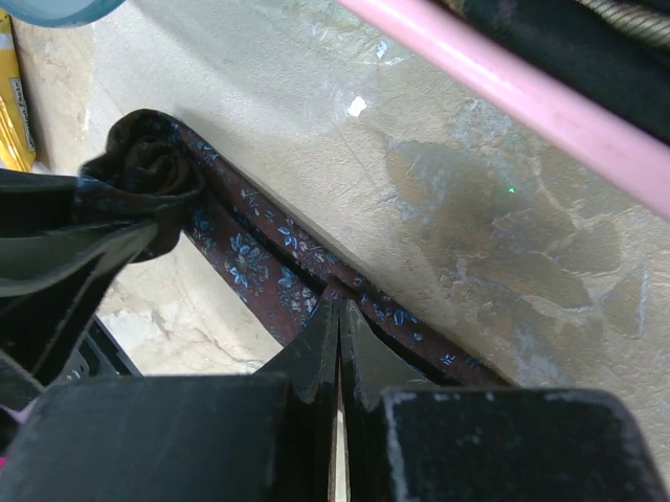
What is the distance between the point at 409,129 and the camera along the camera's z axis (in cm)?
14.4

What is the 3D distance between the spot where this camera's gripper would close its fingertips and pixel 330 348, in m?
0.051

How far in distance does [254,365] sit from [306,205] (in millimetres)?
107

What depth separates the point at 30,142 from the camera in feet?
0.984

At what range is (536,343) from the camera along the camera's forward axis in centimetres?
14.0

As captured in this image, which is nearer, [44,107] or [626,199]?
[626,199]

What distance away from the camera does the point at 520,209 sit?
13.1 cm

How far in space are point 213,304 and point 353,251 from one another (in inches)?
4.35

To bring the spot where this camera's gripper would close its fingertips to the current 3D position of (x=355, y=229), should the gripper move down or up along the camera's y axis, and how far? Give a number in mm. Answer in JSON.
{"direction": "up", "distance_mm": 29}

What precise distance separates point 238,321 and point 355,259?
0.307ft

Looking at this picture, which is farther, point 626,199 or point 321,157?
point 321,157

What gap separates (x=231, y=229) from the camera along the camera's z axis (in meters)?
0.197

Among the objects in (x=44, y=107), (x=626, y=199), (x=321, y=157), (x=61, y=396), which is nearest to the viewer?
(x=61, y=396)

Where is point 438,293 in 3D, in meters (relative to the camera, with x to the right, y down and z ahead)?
(0.036, 0.014, 0.155)

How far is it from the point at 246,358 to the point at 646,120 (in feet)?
0.742

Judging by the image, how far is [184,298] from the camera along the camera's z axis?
0.843ft

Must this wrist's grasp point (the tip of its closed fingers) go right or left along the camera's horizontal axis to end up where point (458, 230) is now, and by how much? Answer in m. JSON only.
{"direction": "right", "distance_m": 0.042}

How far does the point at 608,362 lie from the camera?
0.421ft

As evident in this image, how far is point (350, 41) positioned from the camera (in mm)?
147

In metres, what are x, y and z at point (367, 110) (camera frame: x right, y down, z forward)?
(0.009, -0.054, 0.151)

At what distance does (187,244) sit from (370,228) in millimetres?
124

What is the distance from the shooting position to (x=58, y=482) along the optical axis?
0.096 feet

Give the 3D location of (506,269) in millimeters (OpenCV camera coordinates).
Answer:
(55, 4, 138)

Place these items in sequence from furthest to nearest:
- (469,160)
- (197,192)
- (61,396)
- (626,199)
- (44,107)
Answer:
(44,107)
(197,192)
(469,160)
(626,199)
(61,396)

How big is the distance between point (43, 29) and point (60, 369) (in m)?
0.233

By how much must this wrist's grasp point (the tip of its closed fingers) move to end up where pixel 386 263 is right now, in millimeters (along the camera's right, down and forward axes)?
(19, -16, 15)

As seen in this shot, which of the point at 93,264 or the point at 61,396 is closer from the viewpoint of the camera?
the point at 61,396
